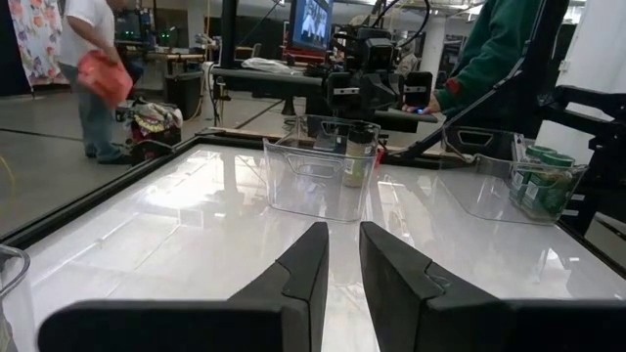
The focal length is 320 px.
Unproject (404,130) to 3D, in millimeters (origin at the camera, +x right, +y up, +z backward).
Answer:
(318, 175, -1135)

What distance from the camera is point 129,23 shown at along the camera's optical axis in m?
4.052

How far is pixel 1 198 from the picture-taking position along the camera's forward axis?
7.074 ft

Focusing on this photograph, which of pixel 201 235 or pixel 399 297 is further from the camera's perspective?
pixel 201 235

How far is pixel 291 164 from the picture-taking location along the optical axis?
46.0cm

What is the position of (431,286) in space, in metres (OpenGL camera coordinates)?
(0.023, -0.021, -0.063)

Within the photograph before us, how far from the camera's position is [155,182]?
0.549 m

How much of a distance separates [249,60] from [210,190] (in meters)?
0.909

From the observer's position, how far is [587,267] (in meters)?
0.419

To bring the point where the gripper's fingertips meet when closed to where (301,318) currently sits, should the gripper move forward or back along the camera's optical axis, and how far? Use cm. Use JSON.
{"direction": "back", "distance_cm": 6.0}

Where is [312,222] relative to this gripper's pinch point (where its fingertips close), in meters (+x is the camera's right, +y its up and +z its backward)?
(-0.015, -0.044, -0.359)

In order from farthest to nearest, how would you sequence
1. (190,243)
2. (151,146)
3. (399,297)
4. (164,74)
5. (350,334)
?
(164,74) → (151,146) → (190,243) → (350,334) → (399,297)

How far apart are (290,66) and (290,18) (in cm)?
25.8

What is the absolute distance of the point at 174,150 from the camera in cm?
66.6

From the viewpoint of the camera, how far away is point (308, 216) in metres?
0.484

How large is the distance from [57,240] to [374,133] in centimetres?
48.2

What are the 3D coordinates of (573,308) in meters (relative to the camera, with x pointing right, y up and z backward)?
(0.029, -0.014, -0.035)

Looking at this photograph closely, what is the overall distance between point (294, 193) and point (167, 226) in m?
0.182

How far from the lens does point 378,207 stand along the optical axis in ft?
1.750

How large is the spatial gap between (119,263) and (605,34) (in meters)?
3.302

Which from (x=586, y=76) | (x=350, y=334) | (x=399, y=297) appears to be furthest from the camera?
(x=586, y=76)

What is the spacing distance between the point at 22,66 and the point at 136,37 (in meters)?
1.780

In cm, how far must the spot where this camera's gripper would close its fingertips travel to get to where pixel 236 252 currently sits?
30.3

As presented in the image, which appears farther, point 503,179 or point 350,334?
point 503,179

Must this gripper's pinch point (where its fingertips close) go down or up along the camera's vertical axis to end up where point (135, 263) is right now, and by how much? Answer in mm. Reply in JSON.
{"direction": "down", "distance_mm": 75}

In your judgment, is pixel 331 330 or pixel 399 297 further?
pixel 331 330

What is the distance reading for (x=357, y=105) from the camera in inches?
22.31
